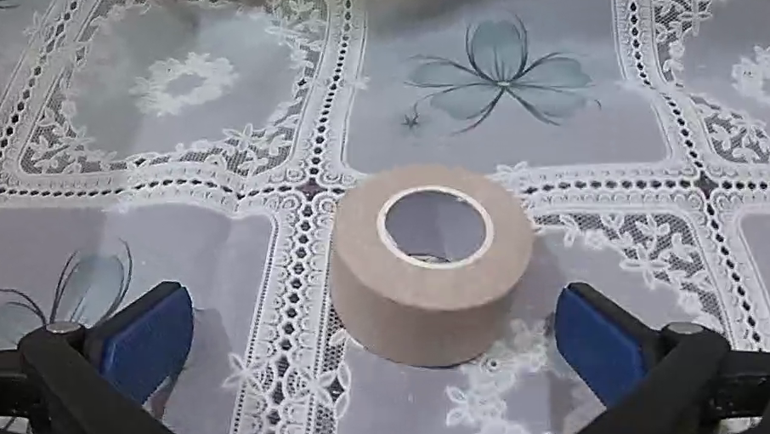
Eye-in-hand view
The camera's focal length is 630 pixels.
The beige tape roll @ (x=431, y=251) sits 14.9 cm from the camera.
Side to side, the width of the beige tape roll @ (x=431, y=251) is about 4.3 cm.
